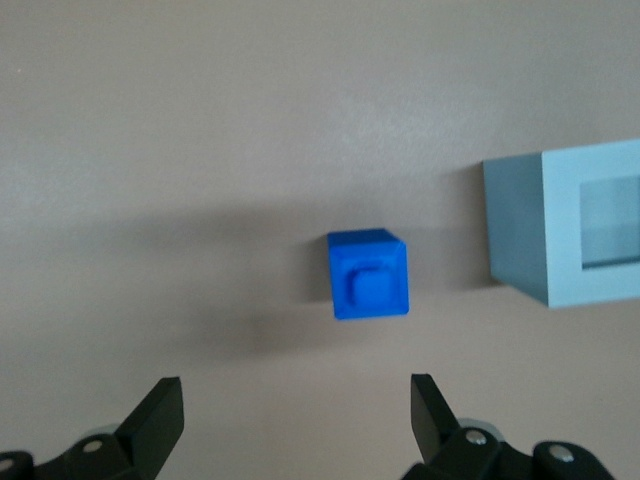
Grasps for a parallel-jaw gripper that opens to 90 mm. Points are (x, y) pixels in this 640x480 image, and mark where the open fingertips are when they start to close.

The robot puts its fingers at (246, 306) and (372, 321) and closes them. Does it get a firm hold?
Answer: No

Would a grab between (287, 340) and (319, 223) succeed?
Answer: No

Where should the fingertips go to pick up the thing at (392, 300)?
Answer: [[311, 276], [415, 269]]

